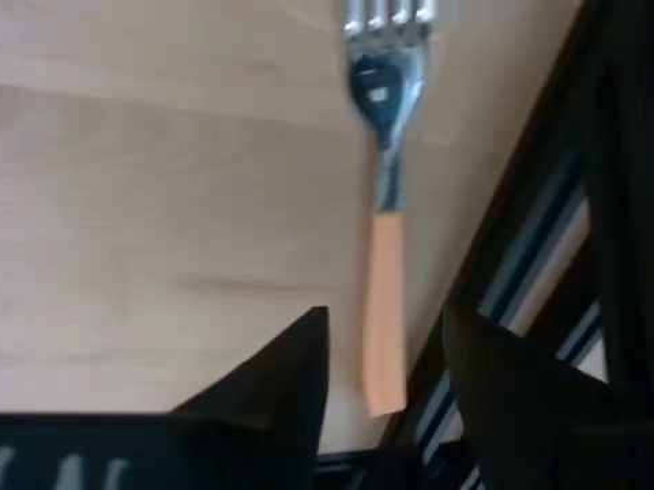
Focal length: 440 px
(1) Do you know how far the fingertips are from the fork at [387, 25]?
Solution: 8.1 cm from the fingertips.
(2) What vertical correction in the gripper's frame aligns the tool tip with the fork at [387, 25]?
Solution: It's 7.1 cm up.
